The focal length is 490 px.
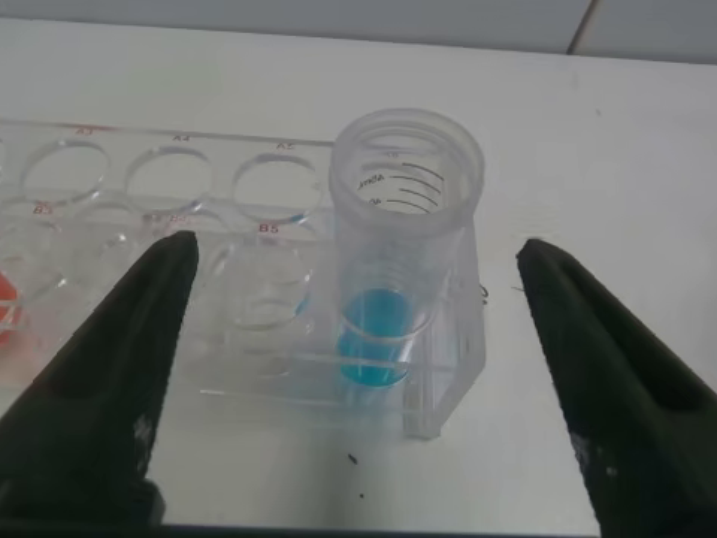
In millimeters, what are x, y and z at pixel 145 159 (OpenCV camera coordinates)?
(-118, -61, 260)

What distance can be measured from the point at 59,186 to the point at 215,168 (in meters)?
0.08

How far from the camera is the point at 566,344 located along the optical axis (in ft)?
0.34

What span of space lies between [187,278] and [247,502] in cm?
10.2

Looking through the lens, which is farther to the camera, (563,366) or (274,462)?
(274,462)

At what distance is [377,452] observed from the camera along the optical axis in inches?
7.27

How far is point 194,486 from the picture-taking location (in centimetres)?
17.2

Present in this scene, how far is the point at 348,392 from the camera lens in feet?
0.64

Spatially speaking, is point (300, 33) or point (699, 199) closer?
point (699, 199)

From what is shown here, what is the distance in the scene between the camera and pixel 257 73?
1.003 feet

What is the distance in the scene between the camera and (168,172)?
0.839ft

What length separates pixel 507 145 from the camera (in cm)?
28.5

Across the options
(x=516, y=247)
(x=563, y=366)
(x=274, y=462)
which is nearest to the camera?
(x=563, y=366)

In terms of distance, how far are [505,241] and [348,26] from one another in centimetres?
18.5

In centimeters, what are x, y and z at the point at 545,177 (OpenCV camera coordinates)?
(10.1, -5.0, 27.3)

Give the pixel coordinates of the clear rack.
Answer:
(111, 193)

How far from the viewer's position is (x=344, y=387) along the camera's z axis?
19.5cm

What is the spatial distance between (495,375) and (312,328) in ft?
0.26
